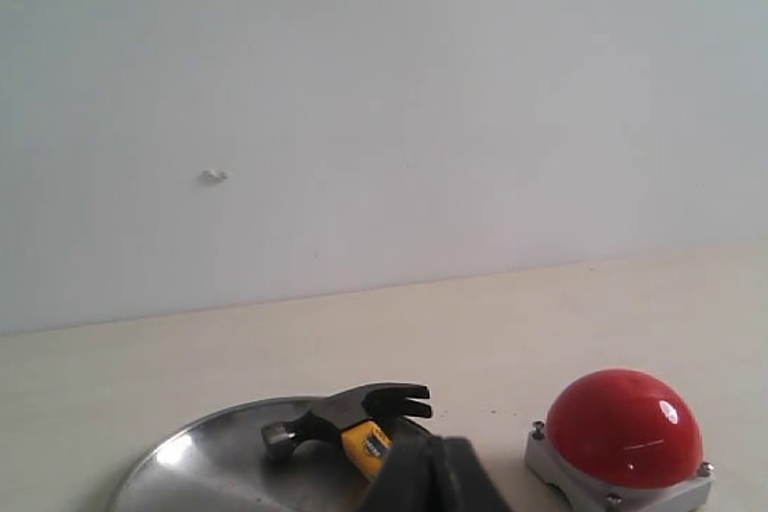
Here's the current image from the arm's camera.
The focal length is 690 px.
**If a marble started at the red button seen at (x=620, y=425) and rolled straight toward the left edge of the photo, would it cross the photo's centre line?
A) yes B) no**
A) yes

**Which half of the photo would a careless crop have to discard to lose the red button seen at (x=620, y=425), left or right?
A) right B) left**
A) right

